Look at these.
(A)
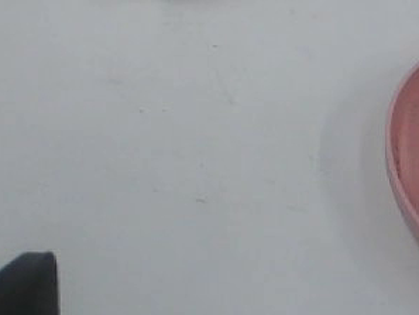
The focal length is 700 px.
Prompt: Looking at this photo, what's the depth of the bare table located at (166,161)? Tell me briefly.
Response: Depth: 44.5 centimeters.

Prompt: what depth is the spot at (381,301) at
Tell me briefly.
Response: Roughly 38.2 centimeters.

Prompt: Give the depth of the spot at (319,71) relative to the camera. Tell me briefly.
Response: I'd estimate 48.7 centimeters.

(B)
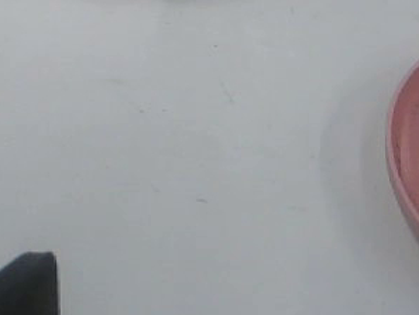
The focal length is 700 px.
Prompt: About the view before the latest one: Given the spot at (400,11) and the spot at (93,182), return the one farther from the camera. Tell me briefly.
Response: The more distant is the spot at (400,11).

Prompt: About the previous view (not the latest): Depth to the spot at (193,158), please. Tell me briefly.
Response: Maybe 44.5 centimeters.

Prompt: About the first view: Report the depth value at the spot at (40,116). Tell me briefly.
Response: 47.1 centimeters from the camera.

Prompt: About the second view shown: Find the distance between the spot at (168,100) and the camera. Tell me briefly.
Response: Depth: 47.4 centimeters.

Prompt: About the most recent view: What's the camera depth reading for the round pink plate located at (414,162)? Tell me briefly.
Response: 41.8 centimeters from the camera.

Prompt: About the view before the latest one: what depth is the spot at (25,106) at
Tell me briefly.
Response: It's roughly 47.8 centimeters from the lens.

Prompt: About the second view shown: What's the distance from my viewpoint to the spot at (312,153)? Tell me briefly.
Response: Somewhere near 44.3 centimeters.

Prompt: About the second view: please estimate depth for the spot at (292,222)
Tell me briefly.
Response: 41.4 centimeters.

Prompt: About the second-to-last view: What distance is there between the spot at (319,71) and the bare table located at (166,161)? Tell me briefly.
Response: Looks like 12.9 centimeters.

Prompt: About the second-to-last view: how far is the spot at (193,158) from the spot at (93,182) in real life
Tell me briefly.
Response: It comes to 6.3 centimeters.

